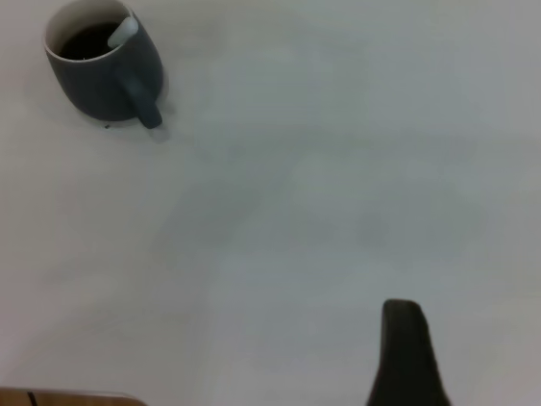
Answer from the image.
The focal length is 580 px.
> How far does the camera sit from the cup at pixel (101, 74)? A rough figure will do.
53 cm.
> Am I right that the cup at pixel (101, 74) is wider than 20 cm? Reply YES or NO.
NO.
